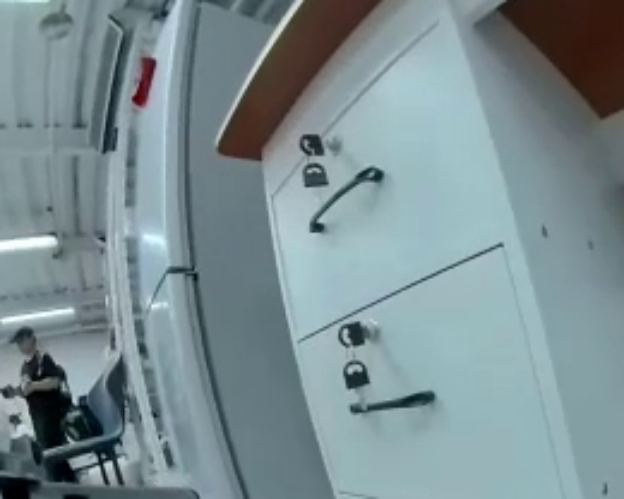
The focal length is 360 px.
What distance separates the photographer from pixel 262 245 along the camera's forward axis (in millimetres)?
885

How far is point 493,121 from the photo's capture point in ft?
0.742

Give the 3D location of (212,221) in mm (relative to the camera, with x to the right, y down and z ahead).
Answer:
(-211, -61, 848)

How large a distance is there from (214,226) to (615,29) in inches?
30.44

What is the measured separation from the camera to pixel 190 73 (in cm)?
95.7

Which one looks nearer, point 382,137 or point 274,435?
point 382,137

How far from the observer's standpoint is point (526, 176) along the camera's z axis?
22.6 centimetres

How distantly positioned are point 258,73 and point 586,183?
0.359m

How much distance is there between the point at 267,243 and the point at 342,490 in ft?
1.995

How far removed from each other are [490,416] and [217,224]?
74.1cm

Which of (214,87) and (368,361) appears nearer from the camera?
(368,361)

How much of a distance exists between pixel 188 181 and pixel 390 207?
654mm

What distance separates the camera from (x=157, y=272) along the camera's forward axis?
859 millimetres

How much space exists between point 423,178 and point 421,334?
0.116 meters

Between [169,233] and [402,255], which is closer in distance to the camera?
[402,255]

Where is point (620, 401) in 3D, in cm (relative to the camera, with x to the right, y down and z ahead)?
(23.4, 11.2, 19.5)

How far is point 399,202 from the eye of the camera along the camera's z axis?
0.945 feet

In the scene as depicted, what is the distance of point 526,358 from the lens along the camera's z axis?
0.584 ft

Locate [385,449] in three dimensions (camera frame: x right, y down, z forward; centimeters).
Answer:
(5.5, 17.9, 29.7)

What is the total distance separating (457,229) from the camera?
23.5 centimetres

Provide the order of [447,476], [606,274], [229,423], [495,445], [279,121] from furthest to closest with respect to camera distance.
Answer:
1. [229,423]
2. [279,121]
3. [606,274]
4. [447,476]
5. [495,445]

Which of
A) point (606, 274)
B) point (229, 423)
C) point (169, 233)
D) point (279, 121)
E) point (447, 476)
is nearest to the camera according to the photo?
point (447, 476)

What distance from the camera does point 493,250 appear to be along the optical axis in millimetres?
207
